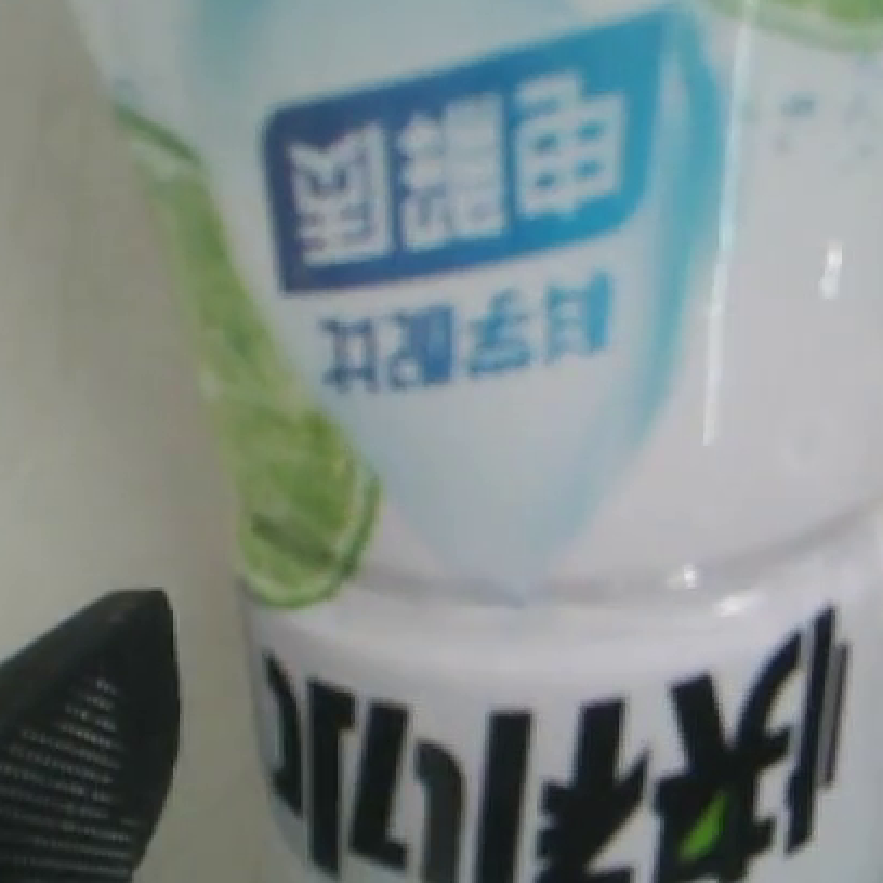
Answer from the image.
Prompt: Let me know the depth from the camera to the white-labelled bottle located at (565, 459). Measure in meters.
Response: The camera is separated from the white-labelled bottle located at (565, 459) by 0.061 metres.

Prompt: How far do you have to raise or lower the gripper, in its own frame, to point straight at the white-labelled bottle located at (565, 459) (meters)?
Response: In the end effector frame, the vertical misalignment between the approach axis and the white-labelled bottle located at (565, 459) is 0.047 metres up.

